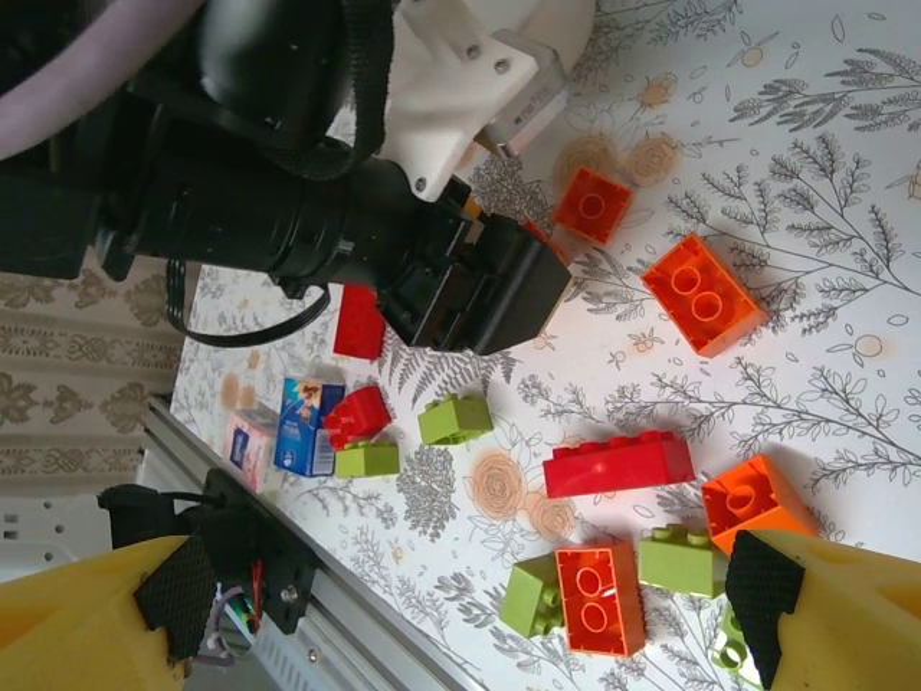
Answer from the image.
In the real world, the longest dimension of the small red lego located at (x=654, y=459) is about 7 cm.
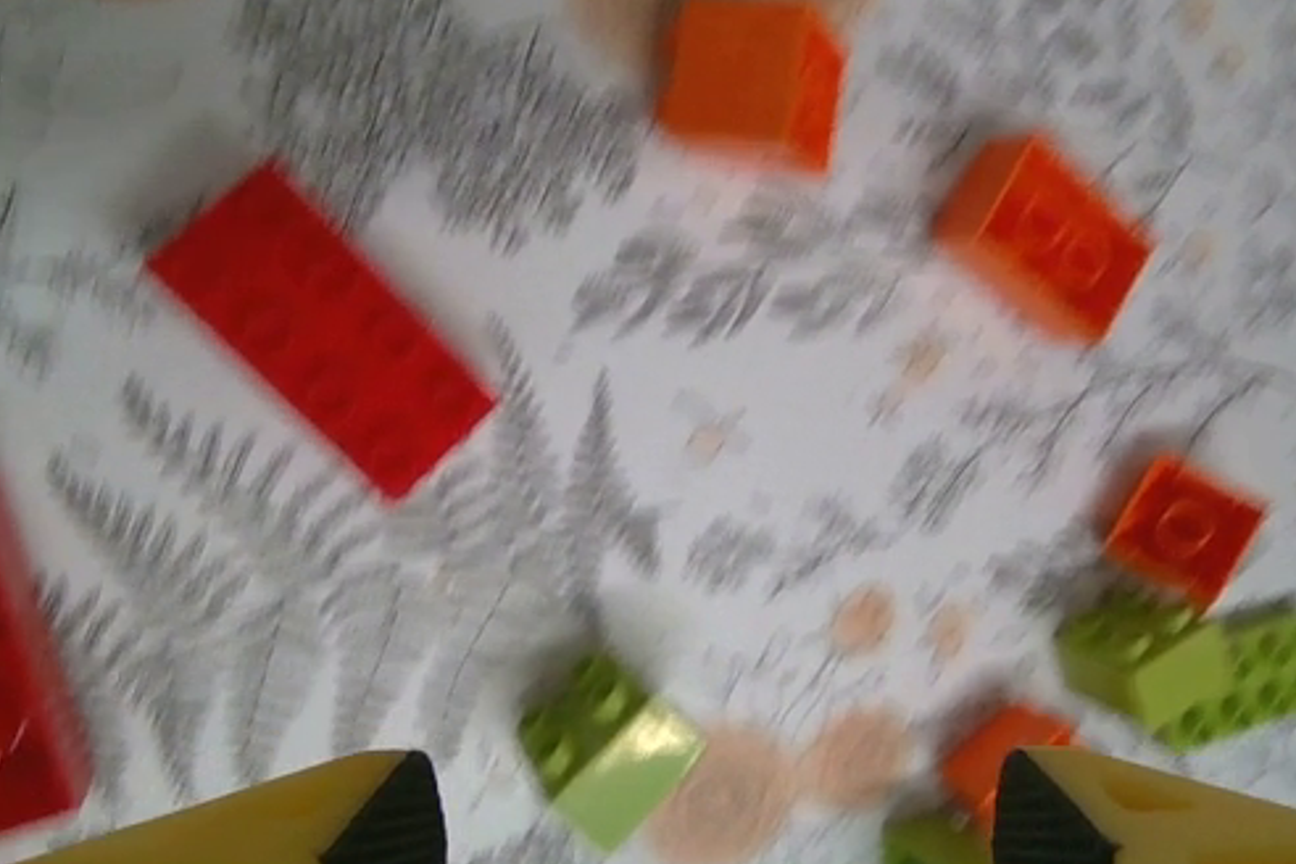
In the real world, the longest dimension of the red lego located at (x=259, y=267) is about 6 cm.
